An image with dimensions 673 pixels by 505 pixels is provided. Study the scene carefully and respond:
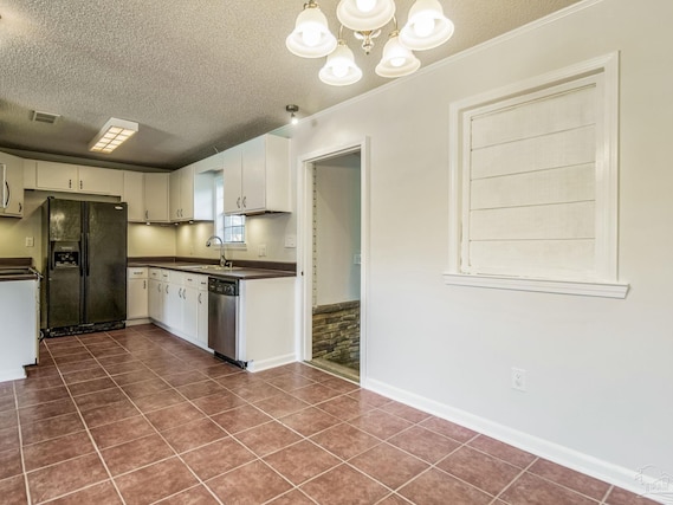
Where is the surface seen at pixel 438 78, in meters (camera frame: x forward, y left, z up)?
(2.64, -0.69, 1.19)

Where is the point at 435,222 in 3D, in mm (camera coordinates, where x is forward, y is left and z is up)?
(2642, -676, 202)

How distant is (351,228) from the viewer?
431cm

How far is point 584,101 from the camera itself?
2086 mm

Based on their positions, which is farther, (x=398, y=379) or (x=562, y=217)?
(x=398, y=379)

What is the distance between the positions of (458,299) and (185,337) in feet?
11.0

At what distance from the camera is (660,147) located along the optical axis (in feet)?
5.95

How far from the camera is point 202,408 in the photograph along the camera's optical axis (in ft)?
8.72

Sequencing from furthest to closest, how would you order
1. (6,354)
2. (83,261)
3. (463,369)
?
(83,261), (6,354), (463,369)

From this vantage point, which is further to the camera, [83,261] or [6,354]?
[83,261]

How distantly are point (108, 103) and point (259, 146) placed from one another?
1360 millimetres

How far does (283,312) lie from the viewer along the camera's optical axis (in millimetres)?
3753

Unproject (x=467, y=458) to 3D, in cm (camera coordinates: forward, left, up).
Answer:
(212, -71, -112)

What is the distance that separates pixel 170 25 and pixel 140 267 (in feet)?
13.1

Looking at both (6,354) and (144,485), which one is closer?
(144,485)

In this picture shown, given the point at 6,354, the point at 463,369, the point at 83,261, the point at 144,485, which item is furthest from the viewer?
the point at 83,261

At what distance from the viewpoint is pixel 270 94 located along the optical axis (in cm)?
311

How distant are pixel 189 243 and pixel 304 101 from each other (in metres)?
3.42

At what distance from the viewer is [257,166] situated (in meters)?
3.88

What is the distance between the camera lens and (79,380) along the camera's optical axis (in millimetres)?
3148

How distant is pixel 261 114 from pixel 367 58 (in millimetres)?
1355

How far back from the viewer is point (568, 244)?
2.13 metres

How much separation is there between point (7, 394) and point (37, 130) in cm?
273
